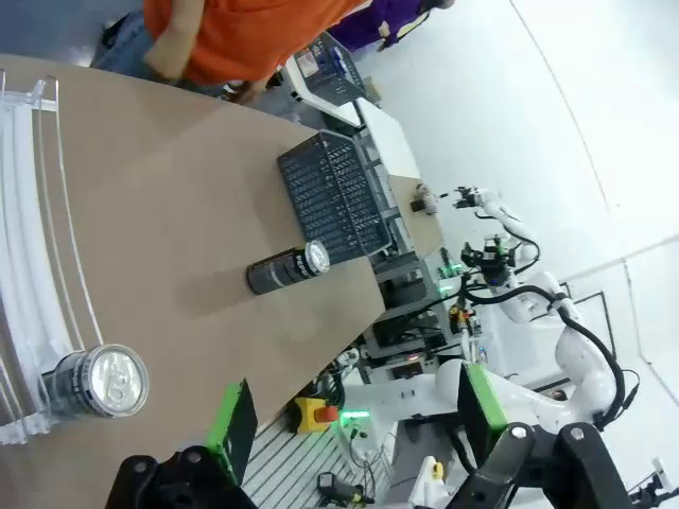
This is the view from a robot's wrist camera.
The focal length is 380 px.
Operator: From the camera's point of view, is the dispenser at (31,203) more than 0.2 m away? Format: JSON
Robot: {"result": true}
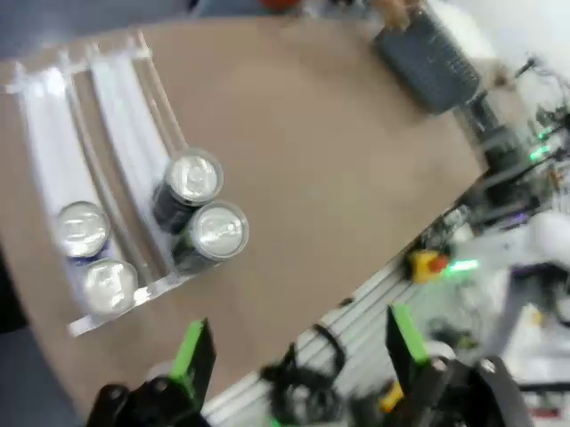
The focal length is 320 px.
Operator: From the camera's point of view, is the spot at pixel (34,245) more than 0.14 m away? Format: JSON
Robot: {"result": true}
